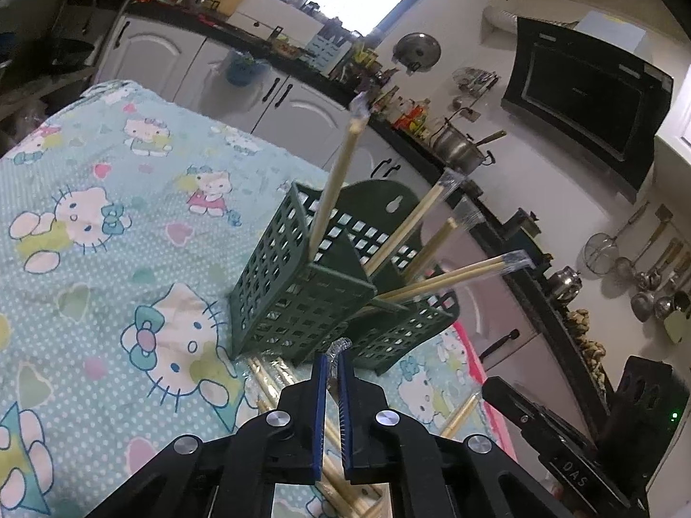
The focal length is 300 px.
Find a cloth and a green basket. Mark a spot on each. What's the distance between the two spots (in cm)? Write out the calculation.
Cloth: at (87, 284), depth ≈ 16.5 cm
Green basket: at (286, 301), depth ≈ 18.6 cm
Difference across the image ≈ 15.2 cm
Depth difference = 18.6 - 16.5 = 2.1 cm
Total distance = √(difference across the image² + depth difference²) = √(15.2² + 2.1²) = 15.3 cm
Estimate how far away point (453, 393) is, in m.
0.377
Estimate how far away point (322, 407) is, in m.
0.086
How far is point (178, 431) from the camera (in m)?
0.153
